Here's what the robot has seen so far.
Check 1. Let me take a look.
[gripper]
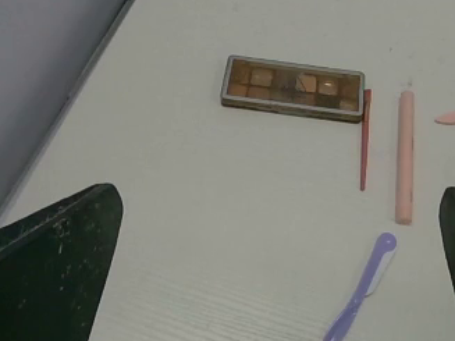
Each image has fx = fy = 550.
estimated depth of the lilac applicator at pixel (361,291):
16 in
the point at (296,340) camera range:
16 in
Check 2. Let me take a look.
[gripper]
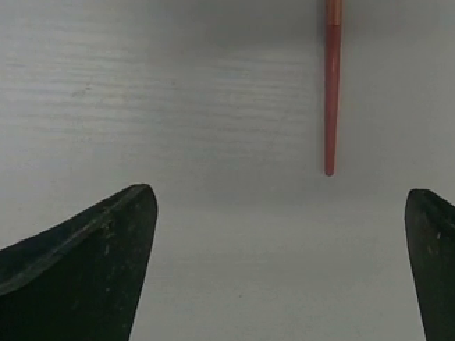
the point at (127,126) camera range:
9 in
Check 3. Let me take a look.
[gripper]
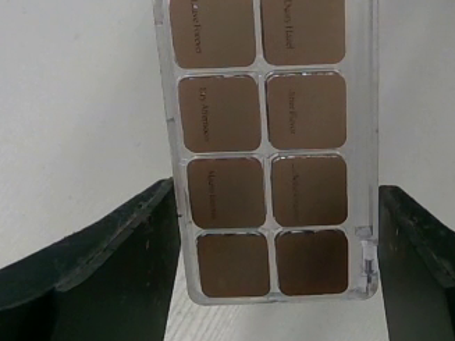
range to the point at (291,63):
5 in
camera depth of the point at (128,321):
4 in
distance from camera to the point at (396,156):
12 in
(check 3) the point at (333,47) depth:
5 in
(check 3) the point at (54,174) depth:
13 in
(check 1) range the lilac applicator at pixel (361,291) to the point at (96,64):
12 in
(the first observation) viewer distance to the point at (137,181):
18 in
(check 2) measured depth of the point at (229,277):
10 in
